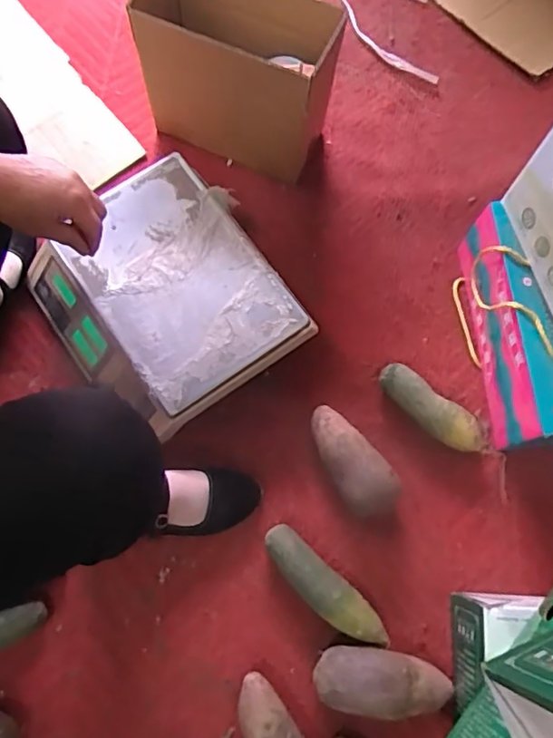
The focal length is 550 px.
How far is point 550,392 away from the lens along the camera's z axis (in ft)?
2.320

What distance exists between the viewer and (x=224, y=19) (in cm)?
86.1

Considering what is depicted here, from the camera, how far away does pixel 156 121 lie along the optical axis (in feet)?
3.138

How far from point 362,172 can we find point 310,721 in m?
0.845

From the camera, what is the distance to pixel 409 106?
3.387 ft

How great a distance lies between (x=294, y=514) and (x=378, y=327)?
32.4cm

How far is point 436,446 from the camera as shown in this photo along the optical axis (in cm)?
82.5

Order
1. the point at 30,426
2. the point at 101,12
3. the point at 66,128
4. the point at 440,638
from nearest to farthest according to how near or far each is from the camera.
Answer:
1. the point at 30,426
2. the point at 440,638
3. the point at 66,128
4. the point at 101,12

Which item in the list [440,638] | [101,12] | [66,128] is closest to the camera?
[440,638]

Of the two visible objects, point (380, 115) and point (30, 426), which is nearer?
point (30, 426)

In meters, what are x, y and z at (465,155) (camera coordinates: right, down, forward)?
(0.335, -0.378, 0.982)

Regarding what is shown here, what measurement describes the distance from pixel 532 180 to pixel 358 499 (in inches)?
18.58

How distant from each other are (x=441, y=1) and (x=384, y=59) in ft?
0.617

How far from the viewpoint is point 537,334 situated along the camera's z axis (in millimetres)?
735

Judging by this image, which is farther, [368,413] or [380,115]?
[380,115]

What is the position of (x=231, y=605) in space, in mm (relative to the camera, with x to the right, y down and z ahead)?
(-63, 330, 776)

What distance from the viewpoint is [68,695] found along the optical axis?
71.6cm

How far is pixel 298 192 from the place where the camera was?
957 mm

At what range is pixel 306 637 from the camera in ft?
2.497

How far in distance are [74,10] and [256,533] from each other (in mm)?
1017

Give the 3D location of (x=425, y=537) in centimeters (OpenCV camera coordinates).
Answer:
(21.2, 23.9, 78.7)

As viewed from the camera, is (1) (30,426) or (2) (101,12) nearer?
(1) (30,426)

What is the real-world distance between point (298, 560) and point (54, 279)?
53.8 centimetres
